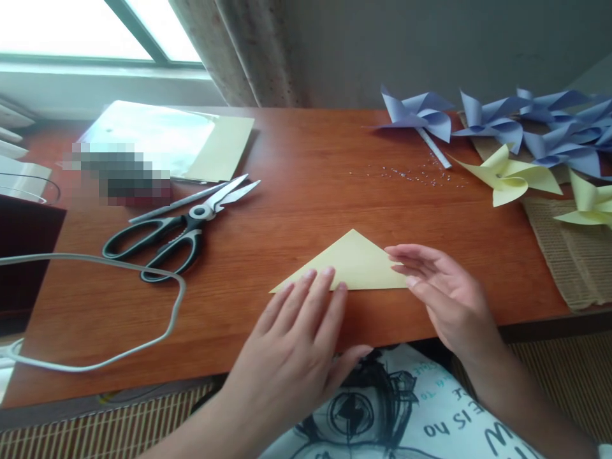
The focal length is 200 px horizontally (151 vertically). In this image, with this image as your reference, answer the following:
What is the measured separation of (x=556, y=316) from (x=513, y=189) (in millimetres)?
245

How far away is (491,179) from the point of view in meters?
0.262

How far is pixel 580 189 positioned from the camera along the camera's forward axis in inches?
8.72

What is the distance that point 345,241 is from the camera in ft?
0.884

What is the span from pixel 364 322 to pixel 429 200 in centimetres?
24.1

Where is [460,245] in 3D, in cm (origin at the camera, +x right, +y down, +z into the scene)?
(22.1, 3.1, 24.8)

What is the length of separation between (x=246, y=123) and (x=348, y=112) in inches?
6.82

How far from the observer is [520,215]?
249 millimetres

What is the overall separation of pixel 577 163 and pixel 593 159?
0.018 metres

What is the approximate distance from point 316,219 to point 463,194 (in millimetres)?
240

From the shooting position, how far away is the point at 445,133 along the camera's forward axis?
0.954ft

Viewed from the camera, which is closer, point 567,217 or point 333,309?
point 333,309

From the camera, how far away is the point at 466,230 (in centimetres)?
25.4

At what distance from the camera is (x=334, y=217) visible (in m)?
0.284

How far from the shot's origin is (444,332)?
0.153 m

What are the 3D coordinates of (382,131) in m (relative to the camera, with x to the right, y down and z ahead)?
(0.132, -0.227, 0.325)

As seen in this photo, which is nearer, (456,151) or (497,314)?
(497,314)

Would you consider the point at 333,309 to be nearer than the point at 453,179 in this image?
Yes

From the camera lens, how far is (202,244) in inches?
11.38

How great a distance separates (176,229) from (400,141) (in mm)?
374

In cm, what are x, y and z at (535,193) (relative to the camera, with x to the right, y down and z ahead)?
(37.3, -7.9, 25.0)
